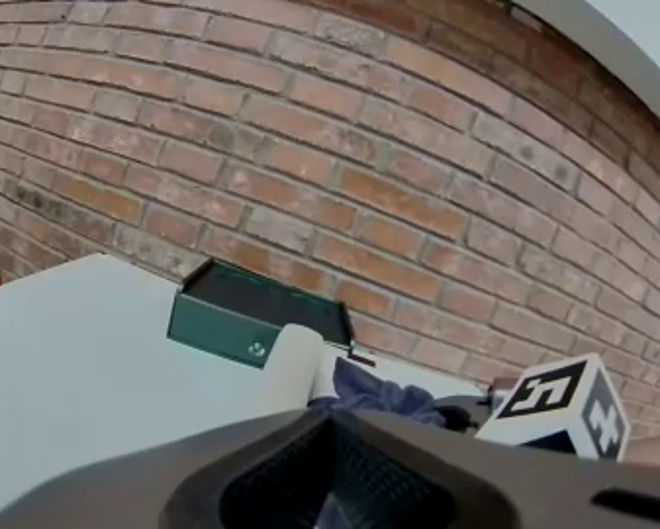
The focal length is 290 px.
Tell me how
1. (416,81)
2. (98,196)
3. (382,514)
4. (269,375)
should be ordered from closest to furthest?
(382,514), (269,375), (416,81), (98,196)

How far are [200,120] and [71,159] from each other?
30.2 cm

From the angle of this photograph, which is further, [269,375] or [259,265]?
[259,265]

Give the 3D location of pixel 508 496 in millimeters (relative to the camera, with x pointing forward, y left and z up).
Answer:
(50, -40, -52)

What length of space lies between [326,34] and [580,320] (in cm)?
76.0

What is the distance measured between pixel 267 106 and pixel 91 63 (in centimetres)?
39.4

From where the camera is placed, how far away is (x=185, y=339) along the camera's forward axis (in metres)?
0.367

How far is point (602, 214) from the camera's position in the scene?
1.560ft

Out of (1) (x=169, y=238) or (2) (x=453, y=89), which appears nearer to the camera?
(2) (x=453, y=89)

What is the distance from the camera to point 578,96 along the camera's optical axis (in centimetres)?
42.2

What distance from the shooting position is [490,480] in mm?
57

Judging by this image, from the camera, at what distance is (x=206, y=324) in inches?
14.30

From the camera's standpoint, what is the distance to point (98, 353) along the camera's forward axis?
28.4cm

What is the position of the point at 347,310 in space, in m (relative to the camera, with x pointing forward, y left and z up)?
(0.487, -0.029, -0.077)

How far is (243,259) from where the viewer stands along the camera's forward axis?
19.98 inches

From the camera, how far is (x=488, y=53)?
0.414m

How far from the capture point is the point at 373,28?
0.411m

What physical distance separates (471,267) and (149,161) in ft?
2.002

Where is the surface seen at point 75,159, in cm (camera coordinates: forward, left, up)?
(46.6, 50.9, 20.9)

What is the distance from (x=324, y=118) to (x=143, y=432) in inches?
18.91

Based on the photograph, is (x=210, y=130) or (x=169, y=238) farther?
(x=169, y=238)

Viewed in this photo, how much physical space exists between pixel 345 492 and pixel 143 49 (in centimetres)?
67.5

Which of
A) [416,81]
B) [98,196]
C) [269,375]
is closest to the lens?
[269,375]
